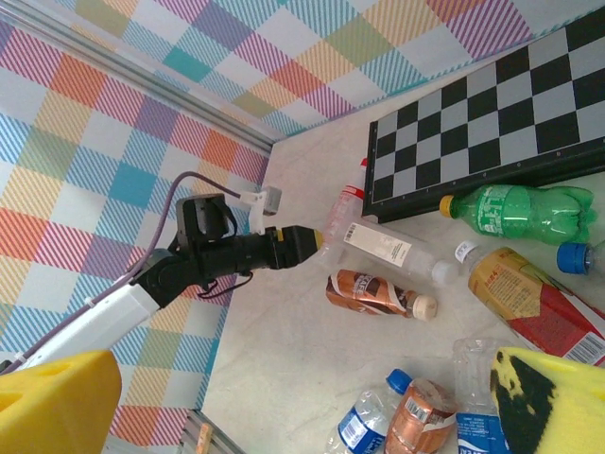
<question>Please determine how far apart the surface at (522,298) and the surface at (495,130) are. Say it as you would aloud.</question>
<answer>twenty-two centimetres</answer>
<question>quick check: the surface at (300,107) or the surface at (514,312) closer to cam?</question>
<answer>the surface at (514,312)</answer>
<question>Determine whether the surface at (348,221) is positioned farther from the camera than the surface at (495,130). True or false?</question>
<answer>true</answer>
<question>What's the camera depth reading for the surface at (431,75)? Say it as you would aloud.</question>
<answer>sixty-five centimetres</answer>
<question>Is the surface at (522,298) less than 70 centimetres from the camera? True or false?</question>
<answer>true</answer>
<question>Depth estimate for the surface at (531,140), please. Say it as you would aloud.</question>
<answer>forty-two centimetres</answer>
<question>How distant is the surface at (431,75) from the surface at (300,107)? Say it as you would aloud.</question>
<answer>thirty-one centimetres</answer>
